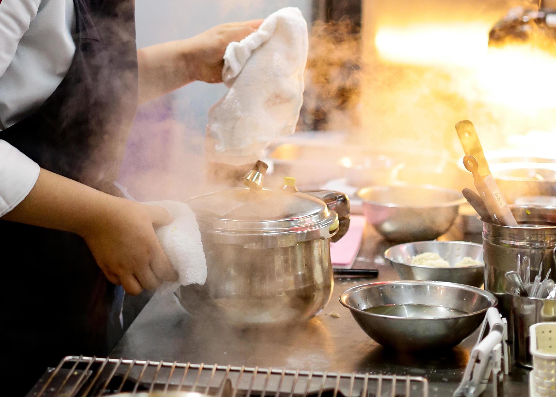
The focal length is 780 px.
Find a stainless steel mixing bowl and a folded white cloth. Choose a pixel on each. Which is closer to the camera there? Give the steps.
Stainless steel mixing bowl: at (420, 330), depth ≈ 112.0 cm
Folded white cloth: at (260, 89), depth ≈ 132.7 cm
Depths: 112.0 < 132.7
Answer: stainless steel mixing bowl
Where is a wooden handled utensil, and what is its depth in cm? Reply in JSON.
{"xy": [483, 174], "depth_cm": 125.4}
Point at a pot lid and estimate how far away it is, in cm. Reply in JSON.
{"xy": [263, 214], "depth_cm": 119.6}
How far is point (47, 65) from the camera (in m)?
1.119
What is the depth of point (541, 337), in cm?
105.5
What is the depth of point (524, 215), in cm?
125.8
